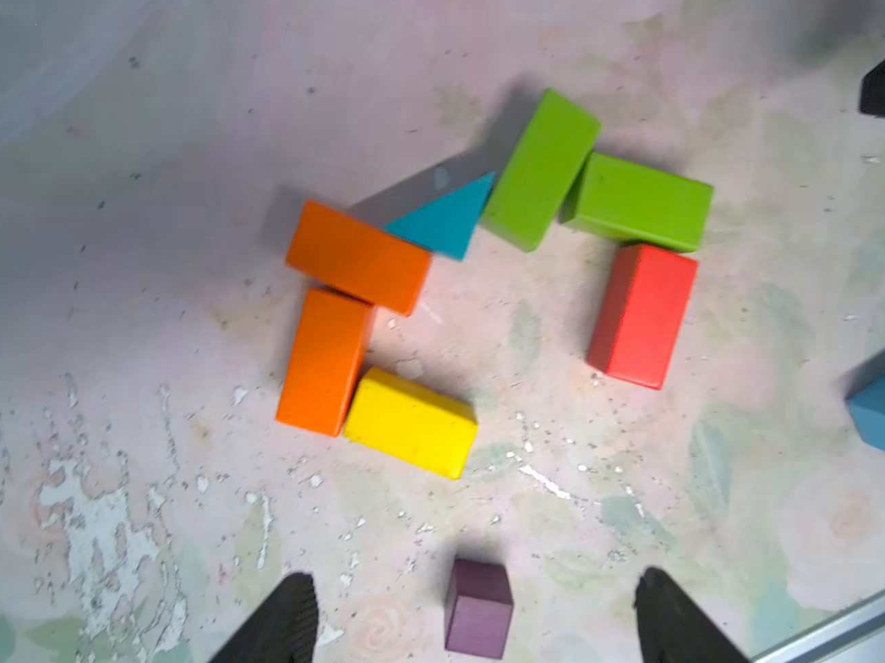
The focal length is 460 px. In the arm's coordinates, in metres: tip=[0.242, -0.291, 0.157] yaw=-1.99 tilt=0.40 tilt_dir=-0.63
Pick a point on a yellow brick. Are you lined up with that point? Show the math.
Yellow brick: pixel (409, 423)
Spot straight below the gripper: (455, 386)
Gap right in the picture ~ -0.022 m
Gap up in the picture ~ -0.009 m
Picture right, in the arm's axes = (cos(yaw), sin(yaw)) = (cos(-1.99), sin(-1.99)) = (-0.407, -0.913)
Picture up, in the arm's axes = (-sin(yaw), cos(yaw)) = (0.913, -0.407)
Move = gap right * picture right + gap up * picture up = -0.022 * (-0.407, -0.913) + (-0.009) * (0.913, -0.407) = (0.001, 0.024) m
Target = tip + move = (0.242, -0.291) + (0.001, 0.024) = (0.243, -0.267) m
Distance to move = sqrt(0.001**2 + 0.024**2) = 0.024 m
Lined up (within 0.02 m)? 0.024 >= 0.02, so no
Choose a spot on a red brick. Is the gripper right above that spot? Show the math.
Red brick: pixel (641, 316)
Spot straight below the gripper: (455, 386)
Gap right in the picture ~ 0.085 m
Gap up in the picture ~ 0.036 m
Picture right, in the arm's axes = (cos(yaw), sin(yaw)) = (cos(-1.99), sin(-1.99)) = (-0.407, -0.913)
Picture up, in the arm's axes = (-sin(yaw), cos(yaw)) = (0.913, -0.407)
Move = gap right * picture right + gap up * picture up = 0.085 * (-0.407, -0.913) + 0.036 * (0.913, -0.407) = (-0.002, -0.092) m
Target = tip + move = (0.242, -0.291) + (-0.002, -0.092) = (0.240, -0.383) m
Distance to move = sqrt((-0.002)**2 + (-0.092)**2) = 0.092 m
Lined up (within 0.02 m)? 0.092 >= 0.02, so no
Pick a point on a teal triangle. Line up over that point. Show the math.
Teal triangle: pixel (443, 222)
Spot straight below the gripper: (455, 386)
Gap right in the picture ~ -0.005 m
Gap up in the picture ~ 0.075 m
Picture right, in the arm's axes = (cos(yaw), sin(yaw)) = (cos(-1.99), sin(-1.99)) = (-0.407, -0.913)
Picture up, in the arm's axes = (-sin(yaw), cos(yaw)) = (0.913, -0.407)
Move = gap right * picture right + gap up * picture up = -0.005 * (-0.407, -0.913) + 0.075 * (0.913, -0.407) = (0.071, -0.026) m
Target = tip + move = (0.242, -0.291) + (0.071, -0.026) = (0.313, -0.317) m
Distance to move = sqrt(0.071**2 + (-0.026)**2) = 0.076 m
Lined up before moving (within 0.02 m)? 0.076 >= 0.02, so no
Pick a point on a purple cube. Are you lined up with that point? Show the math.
Purple cube: pixel (476, 609)
Spot straight below the gripper: (455, 386)
Gap right in the picture ~ 0.008 m
Gap up in the picture ~ -0.094 m
Picture right, in the arm's axes = (cos(yaw), sin(yaw)) = (cos(-1.99), sin(-1.99)) = (-0.407, -0.913)
Picture up, in the arm's axes = (-sin(yaw), cos(yaw)) = (0.913, -0.407)
Move = gap right * picture right + gap up * picture up = 0.008 * (-0.407, -0.913) + (-0.094) * (0.913, -0.407) = (-0.089, 0.031) m
Target = tip + move = (0.242, -0.291) + (-0.089, 0.031) = (0.153, -0.260) m
Distance to move = sqrt((-0.089)**2 + 0.031**2) = 0.094 m
Lined up (within 0.02 m)? 0.094 >= 0.02, so no
